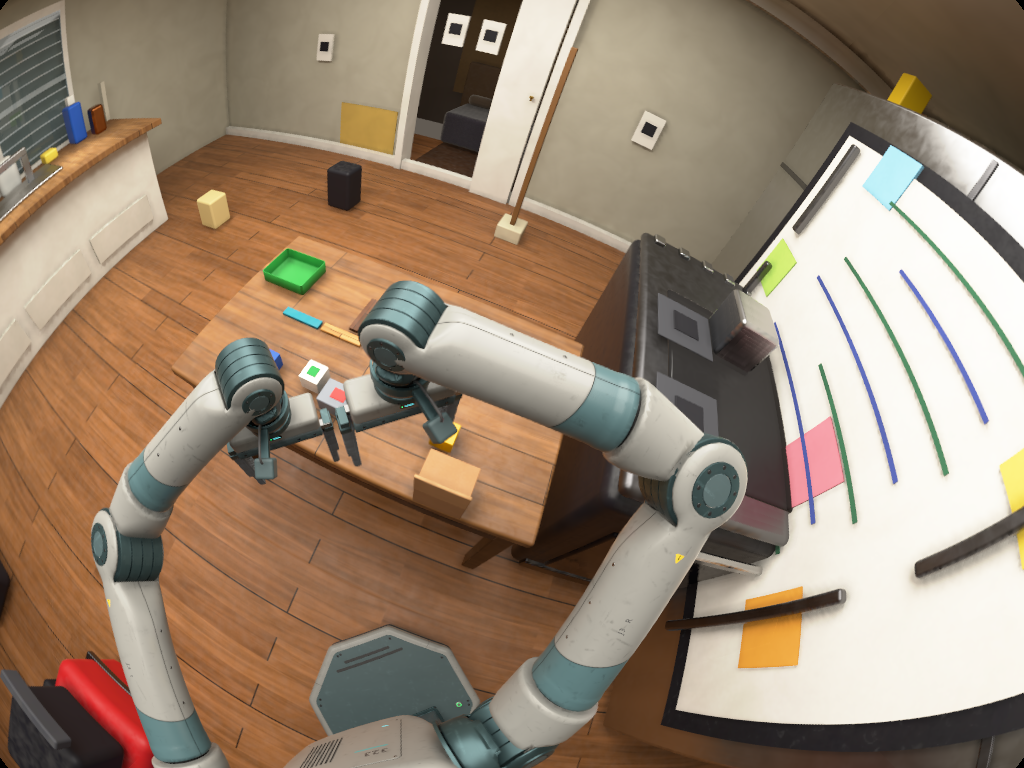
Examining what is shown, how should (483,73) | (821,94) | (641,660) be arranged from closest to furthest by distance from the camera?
(641,660), (821,94), (483,73)

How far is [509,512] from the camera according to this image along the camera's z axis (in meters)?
0.89

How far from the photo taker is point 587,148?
2663 millimetres

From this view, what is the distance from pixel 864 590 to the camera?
517mm

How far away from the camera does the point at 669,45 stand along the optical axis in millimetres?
1803

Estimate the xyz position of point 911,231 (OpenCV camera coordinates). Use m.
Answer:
(1.191, -0.455, 0.619)

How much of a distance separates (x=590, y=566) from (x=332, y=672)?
3.242ft

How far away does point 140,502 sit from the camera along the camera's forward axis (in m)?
0.29

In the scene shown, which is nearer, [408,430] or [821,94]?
[408,430]

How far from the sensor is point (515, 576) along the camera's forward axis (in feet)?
4.97

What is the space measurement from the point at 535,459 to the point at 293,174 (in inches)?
135.72

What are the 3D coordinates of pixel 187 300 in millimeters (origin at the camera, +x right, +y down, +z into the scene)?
(-2060, -530, 1769)

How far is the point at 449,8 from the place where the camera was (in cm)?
283.7

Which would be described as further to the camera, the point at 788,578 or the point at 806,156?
the point at 806,156

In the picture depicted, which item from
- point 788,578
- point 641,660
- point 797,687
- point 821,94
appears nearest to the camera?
point 797,687

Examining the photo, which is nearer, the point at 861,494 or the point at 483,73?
the point at 861,494

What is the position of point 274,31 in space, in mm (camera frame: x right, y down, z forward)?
(-2355, -3495, 2080)

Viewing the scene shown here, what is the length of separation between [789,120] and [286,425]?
3.47 m

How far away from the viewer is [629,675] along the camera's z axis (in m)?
1.24

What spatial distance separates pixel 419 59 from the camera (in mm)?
2292

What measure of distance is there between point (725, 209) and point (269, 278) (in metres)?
3.26

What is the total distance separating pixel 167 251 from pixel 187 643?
261.7cm

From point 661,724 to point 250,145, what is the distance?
5519 millimetres
